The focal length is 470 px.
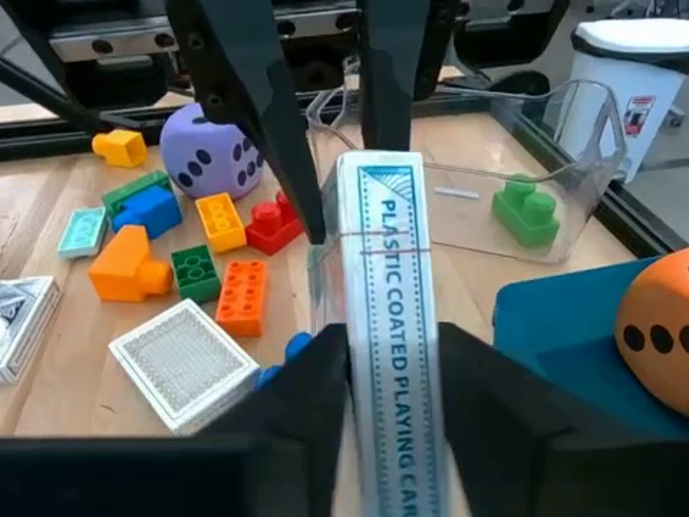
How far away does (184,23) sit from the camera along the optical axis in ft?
0.44

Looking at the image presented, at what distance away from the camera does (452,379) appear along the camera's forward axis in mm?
88

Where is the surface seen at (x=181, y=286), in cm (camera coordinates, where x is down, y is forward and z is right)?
(2.2, 36.3, -12.8)

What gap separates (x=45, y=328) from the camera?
357 millimetres

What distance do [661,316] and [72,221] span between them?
0.49 m

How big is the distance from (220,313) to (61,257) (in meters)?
0.19

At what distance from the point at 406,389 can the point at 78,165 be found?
0.58 m

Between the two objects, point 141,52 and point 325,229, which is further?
point 141,52

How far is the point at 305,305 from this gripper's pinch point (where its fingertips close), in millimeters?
266

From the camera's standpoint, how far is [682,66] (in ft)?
5.54

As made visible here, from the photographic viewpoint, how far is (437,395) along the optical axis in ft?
0.31

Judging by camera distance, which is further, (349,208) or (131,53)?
(131,53)

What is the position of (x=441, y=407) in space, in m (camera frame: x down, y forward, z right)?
(0.030, 0.095, 0.020)

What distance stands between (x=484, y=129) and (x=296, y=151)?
531 millimetres

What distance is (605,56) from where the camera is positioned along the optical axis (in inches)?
66.49

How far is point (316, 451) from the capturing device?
0.06 m

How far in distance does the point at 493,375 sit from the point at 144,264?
13.68 inches

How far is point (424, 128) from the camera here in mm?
607

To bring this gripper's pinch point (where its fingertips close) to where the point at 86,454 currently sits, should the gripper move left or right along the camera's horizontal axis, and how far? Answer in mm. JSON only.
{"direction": "left", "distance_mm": 29}

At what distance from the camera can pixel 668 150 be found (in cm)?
223.7

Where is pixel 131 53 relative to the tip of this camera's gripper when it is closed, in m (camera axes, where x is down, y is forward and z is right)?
(-0.086, 0.043, -0.081)

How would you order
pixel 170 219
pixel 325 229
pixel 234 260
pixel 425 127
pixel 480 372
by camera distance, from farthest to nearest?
1. pixel 425 127
2. pixel 170 219
3. pixel 234 260
4. pixel 325 229
5. pixel 480 372

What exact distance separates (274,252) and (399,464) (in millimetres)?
338

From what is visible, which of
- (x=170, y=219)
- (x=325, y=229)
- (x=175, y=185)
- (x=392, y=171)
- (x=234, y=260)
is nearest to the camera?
(x=392, y=171)

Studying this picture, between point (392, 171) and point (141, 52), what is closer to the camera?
point (392, 171)

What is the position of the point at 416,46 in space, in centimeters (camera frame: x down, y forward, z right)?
(-6.1, 13.4, 2.1)

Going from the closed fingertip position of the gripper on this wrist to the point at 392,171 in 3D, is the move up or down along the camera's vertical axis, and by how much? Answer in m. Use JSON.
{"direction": "up", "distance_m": 0.037}
